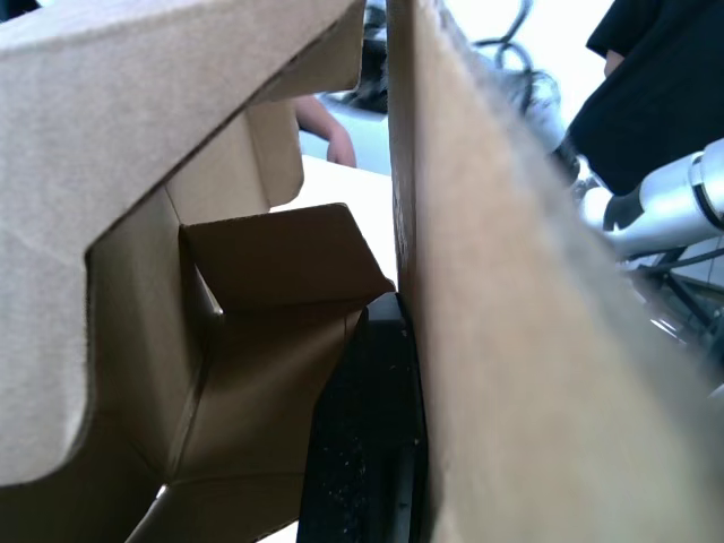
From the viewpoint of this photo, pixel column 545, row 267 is 1.4 inches away.
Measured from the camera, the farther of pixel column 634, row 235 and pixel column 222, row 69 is pixel column 634, row 235.
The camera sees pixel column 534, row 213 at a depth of 1.4 inches.
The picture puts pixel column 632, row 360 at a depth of 1.2 inches.
